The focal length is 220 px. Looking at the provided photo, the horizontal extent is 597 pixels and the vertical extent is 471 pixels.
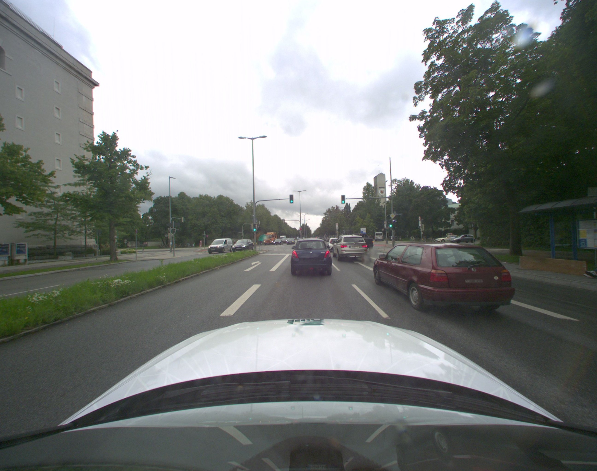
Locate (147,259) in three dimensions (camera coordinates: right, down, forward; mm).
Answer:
(-14536, 2391, 20945)

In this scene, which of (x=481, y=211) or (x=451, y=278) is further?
(x=481, y=211)

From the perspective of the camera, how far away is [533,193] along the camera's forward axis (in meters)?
18.2

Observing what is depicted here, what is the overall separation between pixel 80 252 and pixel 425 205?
60.8m

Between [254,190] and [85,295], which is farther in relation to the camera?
[254,190]

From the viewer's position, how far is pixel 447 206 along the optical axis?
2040 inches

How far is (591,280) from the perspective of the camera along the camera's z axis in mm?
6671

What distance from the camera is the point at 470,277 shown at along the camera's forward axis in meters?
3.94

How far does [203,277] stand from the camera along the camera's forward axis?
8948 millimetres

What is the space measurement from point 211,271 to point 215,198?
2342 inches

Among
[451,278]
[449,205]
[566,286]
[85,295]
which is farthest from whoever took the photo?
[449,205]

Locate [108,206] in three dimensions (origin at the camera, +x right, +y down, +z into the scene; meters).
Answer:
(-16.24, -2.25, 18.68)

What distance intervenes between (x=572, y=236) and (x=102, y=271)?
75.0 ft

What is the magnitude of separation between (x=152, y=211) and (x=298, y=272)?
199ft

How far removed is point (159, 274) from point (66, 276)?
27.7 ft

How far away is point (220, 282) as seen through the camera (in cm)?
761

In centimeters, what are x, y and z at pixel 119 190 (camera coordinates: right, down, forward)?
(-1479, -352, 1806)

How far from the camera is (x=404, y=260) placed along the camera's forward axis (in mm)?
5357

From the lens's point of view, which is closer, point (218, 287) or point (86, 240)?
point (218, 287)

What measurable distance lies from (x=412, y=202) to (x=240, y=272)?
56588 mm

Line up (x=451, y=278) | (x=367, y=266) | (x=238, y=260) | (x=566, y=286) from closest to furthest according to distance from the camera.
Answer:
(x=451, y=278)
(x=566, y=286)
(x=367, y=266)
(x=238, y=260)

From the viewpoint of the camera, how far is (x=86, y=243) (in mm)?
27079

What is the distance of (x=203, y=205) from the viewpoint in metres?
60.3
